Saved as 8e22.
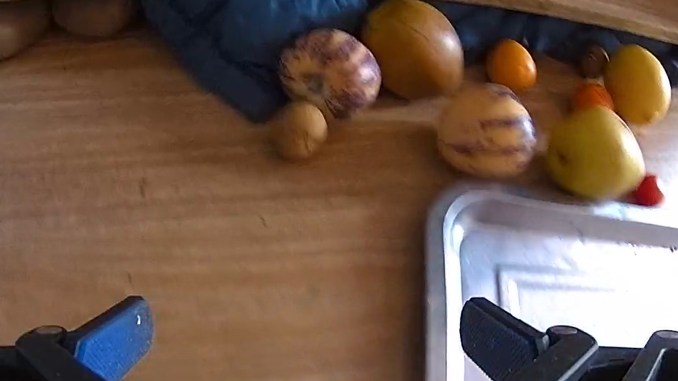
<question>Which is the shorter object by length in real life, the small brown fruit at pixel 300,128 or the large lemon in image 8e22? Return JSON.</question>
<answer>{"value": "small brown fruit"}</answer>
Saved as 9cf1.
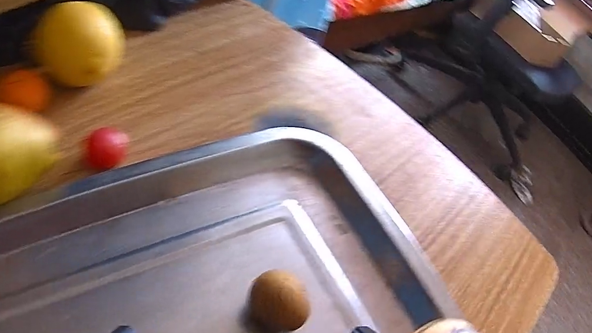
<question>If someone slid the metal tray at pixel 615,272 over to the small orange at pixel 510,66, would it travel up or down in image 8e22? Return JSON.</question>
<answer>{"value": "up"}</answer>
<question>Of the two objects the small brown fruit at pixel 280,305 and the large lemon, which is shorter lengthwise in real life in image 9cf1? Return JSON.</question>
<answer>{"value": "small brown fruit"}</answer>
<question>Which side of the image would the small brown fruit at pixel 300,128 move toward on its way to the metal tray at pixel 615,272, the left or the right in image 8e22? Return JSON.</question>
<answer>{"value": "right"}</answer>
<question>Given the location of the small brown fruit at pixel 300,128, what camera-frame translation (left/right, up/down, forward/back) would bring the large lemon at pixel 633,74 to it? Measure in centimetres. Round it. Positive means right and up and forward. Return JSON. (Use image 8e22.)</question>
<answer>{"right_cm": -24, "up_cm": -5, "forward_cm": -5}</answer>
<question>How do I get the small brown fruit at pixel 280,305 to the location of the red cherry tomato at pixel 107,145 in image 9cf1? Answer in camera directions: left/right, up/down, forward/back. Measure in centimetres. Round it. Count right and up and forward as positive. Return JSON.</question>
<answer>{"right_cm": -9, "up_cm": 8, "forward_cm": 3}</answer>
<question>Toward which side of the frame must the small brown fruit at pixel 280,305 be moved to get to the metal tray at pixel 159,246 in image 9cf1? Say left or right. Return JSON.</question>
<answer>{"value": "left"}</answer>
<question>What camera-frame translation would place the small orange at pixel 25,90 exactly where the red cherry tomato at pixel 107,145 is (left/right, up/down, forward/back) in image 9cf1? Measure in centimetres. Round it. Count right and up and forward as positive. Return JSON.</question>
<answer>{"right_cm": 6, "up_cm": -4, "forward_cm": -1}</answer>
